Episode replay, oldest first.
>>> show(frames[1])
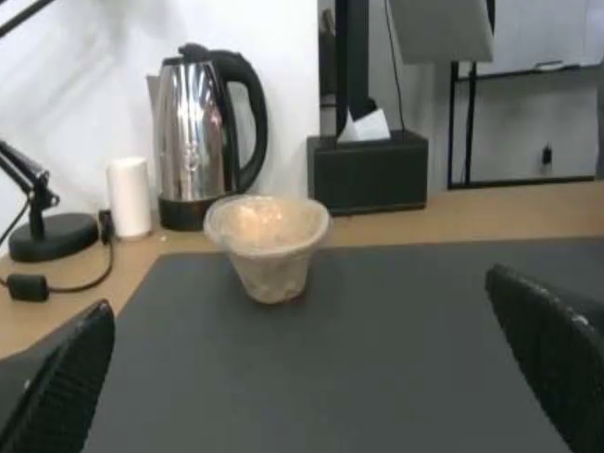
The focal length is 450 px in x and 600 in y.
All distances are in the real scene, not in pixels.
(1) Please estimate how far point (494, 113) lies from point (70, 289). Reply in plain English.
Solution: Taking depth into account, point (494, 113) and point (70, 289) are 296.0 cm apart.
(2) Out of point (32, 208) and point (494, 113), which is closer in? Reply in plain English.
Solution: Between point (494, 113) and point (32, 208), the nearer to the camera turns out to be point (32, 208).
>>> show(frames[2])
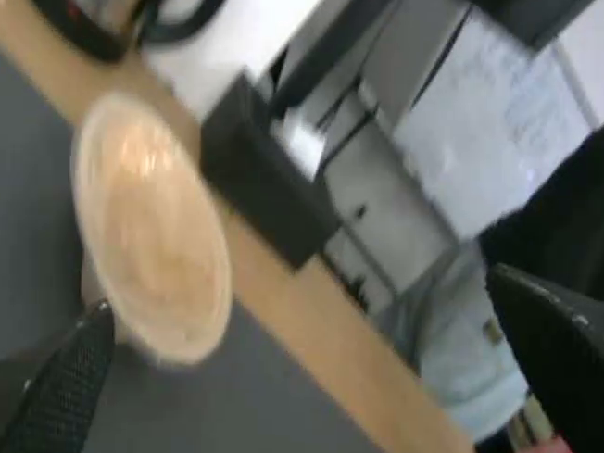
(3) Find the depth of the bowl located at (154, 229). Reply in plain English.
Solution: From where the picture was taken, the bowl located at (154, 229) is about 39.0 cm away.
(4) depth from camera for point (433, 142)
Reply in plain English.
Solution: Point (433, 142) sits 280.4 cm from the camera.
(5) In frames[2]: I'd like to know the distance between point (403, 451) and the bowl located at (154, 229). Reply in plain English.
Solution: Taking depth into account, point (403, 451) and the bowl located at (154, 229) are 48.6 cm apart.
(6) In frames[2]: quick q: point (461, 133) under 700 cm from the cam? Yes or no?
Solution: yes
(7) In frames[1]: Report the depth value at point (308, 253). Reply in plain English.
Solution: Point (308, 253) sits 46.0 cm from the camera.
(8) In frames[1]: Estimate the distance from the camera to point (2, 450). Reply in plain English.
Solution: The estimated depth of point (2, 450) from the camera is 6.9 cm.
